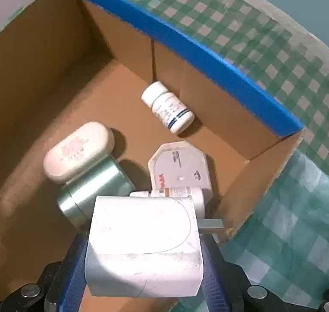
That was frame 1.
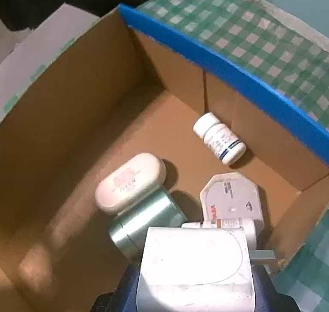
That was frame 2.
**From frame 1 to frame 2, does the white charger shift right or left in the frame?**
right

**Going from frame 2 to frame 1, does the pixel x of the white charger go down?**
yes

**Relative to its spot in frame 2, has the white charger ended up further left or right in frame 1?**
left

